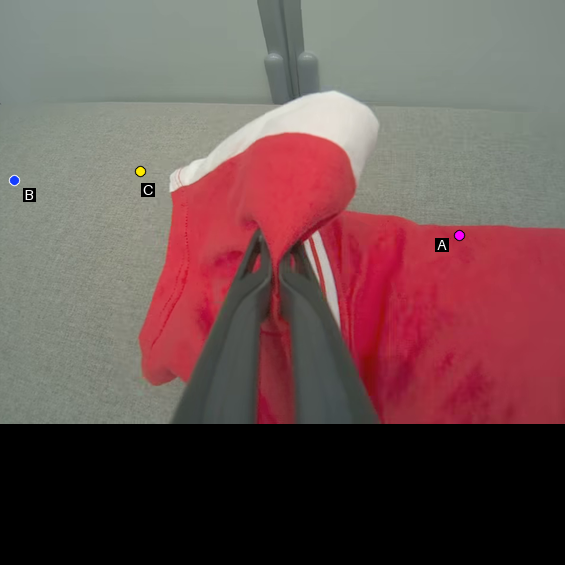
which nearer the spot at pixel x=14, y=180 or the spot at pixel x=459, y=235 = the spot at pixel x=459, y=235
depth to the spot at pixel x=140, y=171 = 27.0 centimetres
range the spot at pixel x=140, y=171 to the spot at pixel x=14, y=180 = 16.3 centimetres
